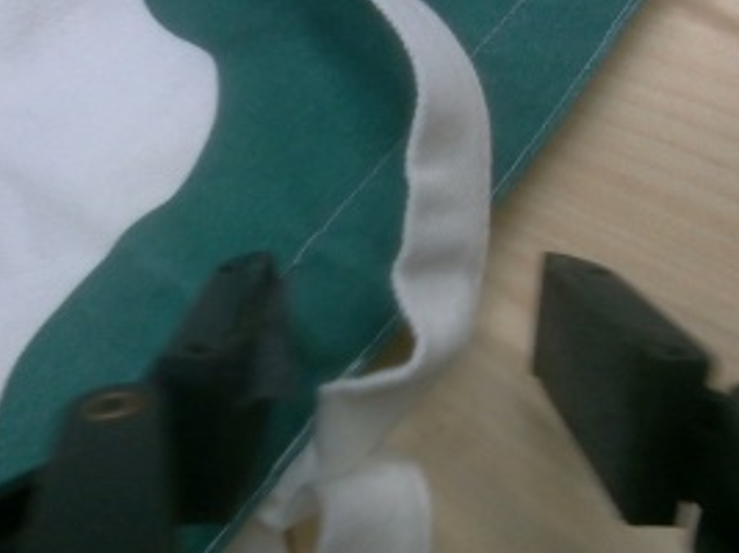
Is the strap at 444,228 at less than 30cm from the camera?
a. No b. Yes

b. Yes

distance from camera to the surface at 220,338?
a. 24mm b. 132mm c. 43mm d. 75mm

d. 75mm

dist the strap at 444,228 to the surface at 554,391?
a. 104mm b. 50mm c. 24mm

b. 50mm

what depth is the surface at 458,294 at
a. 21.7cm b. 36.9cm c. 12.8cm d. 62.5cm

c. 12.8cm

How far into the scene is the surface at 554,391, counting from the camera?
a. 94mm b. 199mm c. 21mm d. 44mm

a. 94mm

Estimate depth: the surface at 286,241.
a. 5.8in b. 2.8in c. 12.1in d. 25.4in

a. 5.8in

